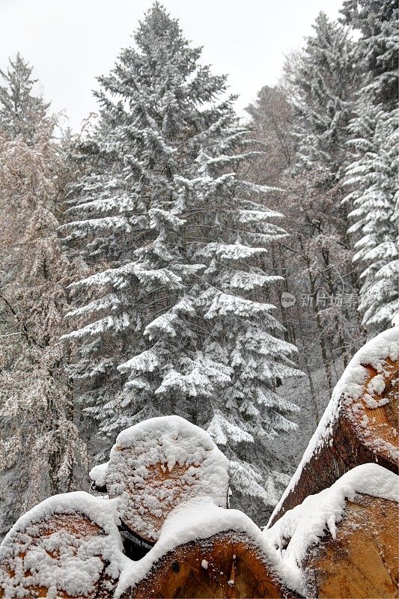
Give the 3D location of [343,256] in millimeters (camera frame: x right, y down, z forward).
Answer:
(4453, -1327, 12164)

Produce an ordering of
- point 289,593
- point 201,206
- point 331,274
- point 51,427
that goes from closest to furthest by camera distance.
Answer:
point 289,593 → point 51,427 → point 201,206 → point 331,274

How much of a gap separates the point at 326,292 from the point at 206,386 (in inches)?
281

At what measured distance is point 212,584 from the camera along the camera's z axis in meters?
1.04

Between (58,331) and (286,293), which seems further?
(286,293)

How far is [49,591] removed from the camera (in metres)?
1.10

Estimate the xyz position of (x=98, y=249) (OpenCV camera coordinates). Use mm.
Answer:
(-2801, -1380, 10938)

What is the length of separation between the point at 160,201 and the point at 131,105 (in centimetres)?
268

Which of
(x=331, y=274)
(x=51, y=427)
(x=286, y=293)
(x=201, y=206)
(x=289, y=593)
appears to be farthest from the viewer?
(x=286, y=293)

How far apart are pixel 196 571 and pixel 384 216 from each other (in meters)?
10.0

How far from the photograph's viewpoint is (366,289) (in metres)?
10.4

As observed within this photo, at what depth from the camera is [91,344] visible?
9.89m

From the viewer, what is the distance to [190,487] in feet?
4.36

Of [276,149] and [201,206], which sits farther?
[276,149]

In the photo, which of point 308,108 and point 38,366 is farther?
point 308,108

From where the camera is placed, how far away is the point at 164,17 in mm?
11461

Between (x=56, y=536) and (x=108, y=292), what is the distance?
9182 mm

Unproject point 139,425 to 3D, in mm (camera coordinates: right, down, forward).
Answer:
(-219, 460, 1440)

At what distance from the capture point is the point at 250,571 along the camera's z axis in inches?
40.8

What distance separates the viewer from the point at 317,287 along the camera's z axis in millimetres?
14992

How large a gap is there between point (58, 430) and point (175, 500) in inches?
323

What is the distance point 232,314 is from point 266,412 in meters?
2.65

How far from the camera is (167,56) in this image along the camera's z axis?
1109 cm
